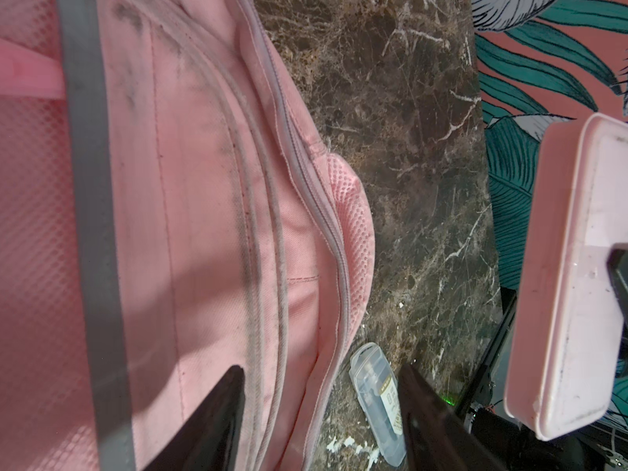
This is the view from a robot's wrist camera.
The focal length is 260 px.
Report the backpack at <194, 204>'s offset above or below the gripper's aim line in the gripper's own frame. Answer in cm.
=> up by 4.9 cm
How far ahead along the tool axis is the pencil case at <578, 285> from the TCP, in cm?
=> about 7.2 cm
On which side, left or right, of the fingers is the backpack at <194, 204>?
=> left
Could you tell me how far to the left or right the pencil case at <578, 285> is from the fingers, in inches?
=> right by 6.6 in
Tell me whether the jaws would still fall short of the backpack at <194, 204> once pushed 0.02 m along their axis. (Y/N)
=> Y
